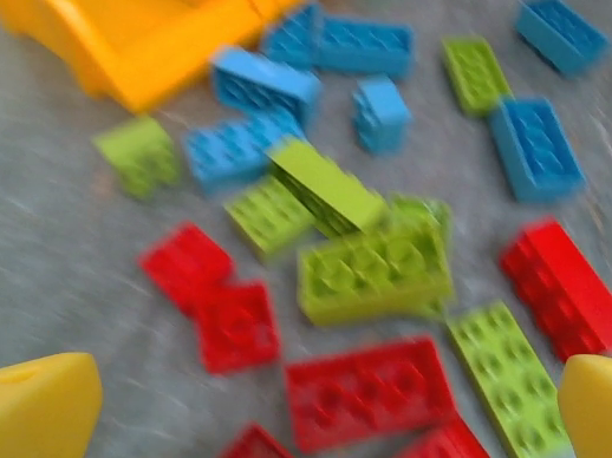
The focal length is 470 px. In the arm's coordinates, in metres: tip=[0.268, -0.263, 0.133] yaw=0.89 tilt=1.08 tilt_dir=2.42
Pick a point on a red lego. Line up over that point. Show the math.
Red lego: pixel (350, 397)
Spot straight below the gripper: (310, 450)
Gap right in the image ≈ 0.016 m
Gap up in the image ≈ 0.020 m
Image right, in the arm's axes = (cos(yaw), sin(yaw)) = (cos(0.89), sin(0.89)) = (0.629, 0.777)
Image up, in the arm's axes = (-sin(yaw), cos(yaw)) = (-0.777, 0.629)
Move = gap right × image right + gap up × image up = 0.016 × (0.629, 0.777) + 0.020 × (-0.777, 0.629) = (-0.005, 0.025) m
New position = tip + move = (0.268, -0.263) + (-0.005, 0.025) = (0.263, -0.238) m
Length of the move = √((-0.005)² + 0.025²) = 0.025 m
Lined up before moving (within 0.02 m)? 0.025 ≥ 0.02, so no
